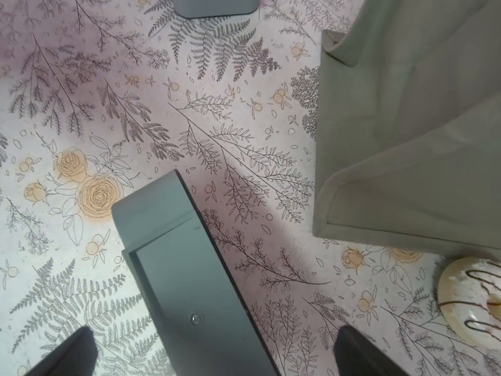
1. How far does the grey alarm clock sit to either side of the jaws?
13 millimeters left
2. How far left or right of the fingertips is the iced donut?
239 millimeters right
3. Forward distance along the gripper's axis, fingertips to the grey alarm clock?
27 millimeters
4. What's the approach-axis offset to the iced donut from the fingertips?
96 millimeters
